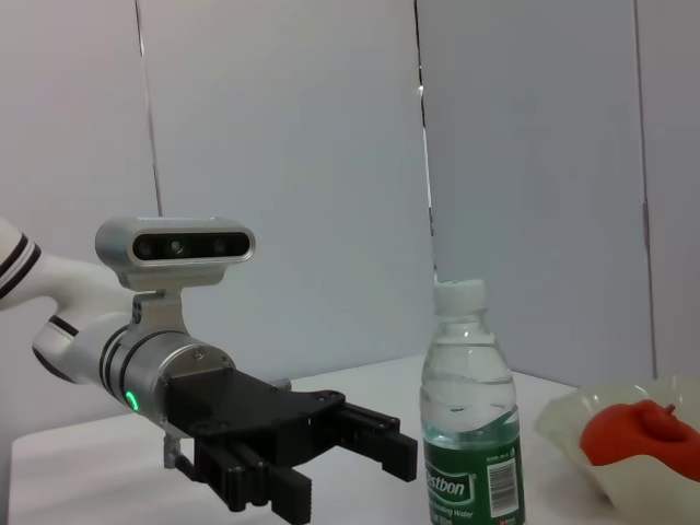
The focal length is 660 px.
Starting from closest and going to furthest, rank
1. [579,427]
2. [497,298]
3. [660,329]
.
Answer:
[579,427] < [660,329] < [497,298]

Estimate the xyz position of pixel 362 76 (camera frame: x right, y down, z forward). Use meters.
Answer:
(0.007, -0.274, 0.967)

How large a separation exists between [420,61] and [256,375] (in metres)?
0.525

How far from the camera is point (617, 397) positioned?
1.842ft

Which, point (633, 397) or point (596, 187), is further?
point (596, 187)

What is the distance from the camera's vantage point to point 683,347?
64.8 centimetres

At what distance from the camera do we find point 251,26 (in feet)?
2.932

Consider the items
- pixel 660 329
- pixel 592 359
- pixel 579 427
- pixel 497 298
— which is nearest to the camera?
pixel 579 427

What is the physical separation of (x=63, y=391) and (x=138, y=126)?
33.7 centimetres

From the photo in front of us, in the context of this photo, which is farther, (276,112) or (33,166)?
(276,112)

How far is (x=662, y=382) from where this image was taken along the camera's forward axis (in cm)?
57.7

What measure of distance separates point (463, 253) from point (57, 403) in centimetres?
56.8

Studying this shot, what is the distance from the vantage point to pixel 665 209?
64.8cm

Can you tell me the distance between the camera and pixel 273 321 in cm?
93.0

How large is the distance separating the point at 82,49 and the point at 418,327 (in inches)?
23.65

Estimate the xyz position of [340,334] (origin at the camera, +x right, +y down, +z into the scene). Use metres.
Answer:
(-0.025, 0.103, 0.975)

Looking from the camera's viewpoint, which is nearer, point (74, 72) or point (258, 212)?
point (74, 72)

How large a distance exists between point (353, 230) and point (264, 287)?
0.159m

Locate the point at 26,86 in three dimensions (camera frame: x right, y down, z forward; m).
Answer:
(-0.386, -0.207, 0.782)

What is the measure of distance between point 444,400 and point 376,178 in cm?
62.9

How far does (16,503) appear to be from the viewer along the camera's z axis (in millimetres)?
575

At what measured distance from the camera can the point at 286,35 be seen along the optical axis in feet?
3.003

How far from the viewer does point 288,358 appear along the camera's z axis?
3.091ft
